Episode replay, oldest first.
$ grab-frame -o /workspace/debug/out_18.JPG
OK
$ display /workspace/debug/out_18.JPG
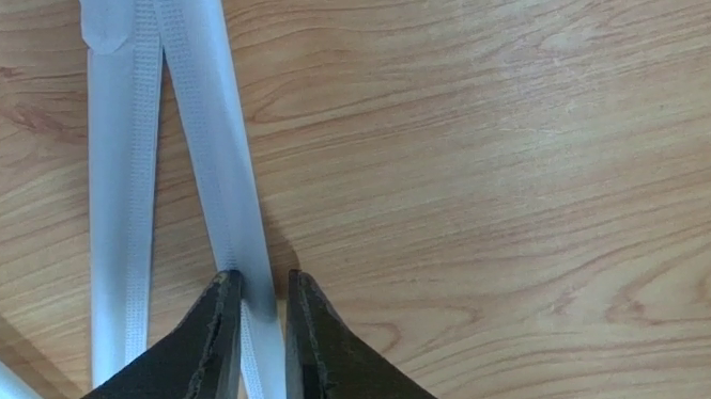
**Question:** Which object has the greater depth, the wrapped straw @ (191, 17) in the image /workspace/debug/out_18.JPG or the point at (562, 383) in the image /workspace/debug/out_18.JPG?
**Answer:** the point at (562, 383) in the image /workspace/debug/out_18.JPG

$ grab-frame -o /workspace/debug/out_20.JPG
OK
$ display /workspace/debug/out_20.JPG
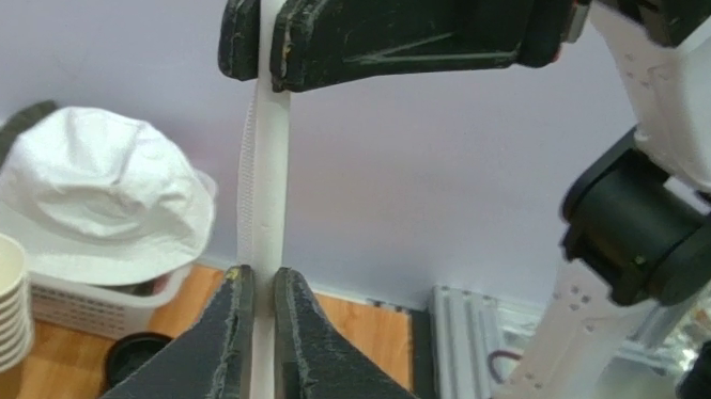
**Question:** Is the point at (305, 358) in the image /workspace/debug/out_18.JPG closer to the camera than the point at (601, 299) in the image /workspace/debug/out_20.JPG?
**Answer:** yes

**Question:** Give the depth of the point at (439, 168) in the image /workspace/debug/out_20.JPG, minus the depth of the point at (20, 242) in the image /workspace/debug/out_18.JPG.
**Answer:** 75.0 cm

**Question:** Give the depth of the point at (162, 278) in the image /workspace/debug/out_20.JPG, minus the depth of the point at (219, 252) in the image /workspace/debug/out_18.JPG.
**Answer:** 58.8 cm

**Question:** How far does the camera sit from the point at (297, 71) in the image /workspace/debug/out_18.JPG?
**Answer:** approx. 12.6 cm

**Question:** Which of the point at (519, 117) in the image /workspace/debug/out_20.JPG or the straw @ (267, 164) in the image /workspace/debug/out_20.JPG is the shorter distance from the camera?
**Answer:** the straw @ (267, 164) in the image /workspace/debug/out_20.JPG

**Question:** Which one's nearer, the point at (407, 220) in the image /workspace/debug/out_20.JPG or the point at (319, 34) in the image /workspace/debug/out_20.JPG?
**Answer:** the point at (319, 34) in the image /workspace/debug/out_20.JPG

